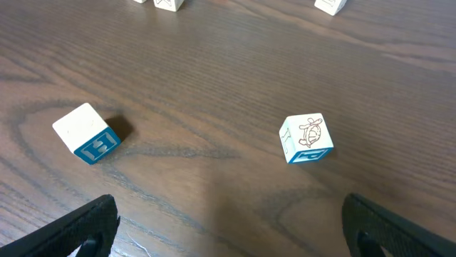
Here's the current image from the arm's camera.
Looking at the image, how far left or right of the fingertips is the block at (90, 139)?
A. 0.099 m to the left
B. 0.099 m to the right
A
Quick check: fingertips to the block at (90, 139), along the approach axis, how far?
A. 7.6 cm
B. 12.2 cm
A
